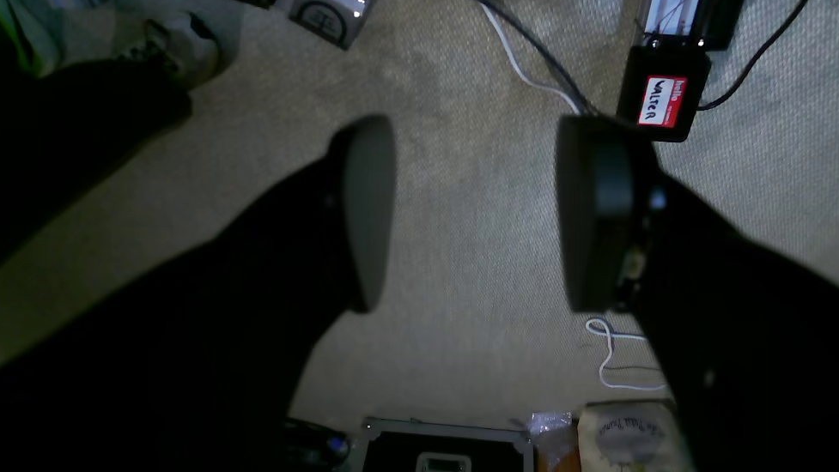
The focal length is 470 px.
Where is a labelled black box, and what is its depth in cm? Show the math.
Location: (665, 98)
Edges: (623, 81), (699, 99)
Size in pixels = sqrt((699 - 623)^2 + (99 - 81)^2) = 78 px
Actual size: about 9.8 cm
Distance from the camera = focal length * actual size / size in pixels = 470 * 9.8 / 78 = 59.1 cm
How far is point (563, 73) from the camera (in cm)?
69.0
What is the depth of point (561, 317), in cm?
97.0
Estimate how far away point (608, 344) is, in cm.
100.1
